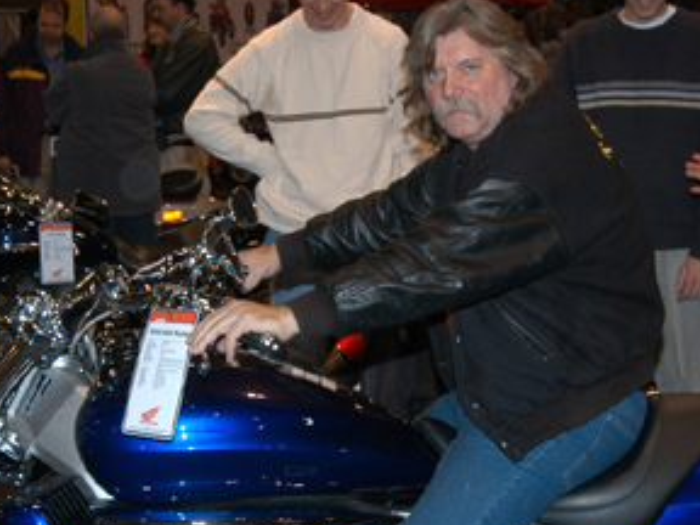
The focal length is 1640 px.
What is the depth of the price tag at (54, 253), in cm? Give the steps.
Edges: (56, 221), (58, 285)
Real size ≈ 18.5 cm
Size in the image = √((58 - 56)² + (285 - 221)²) = 64 px
Distance from the camera = focal length · real size / size in the image = 1640 · 18.5 / 64 = 474.1 cm
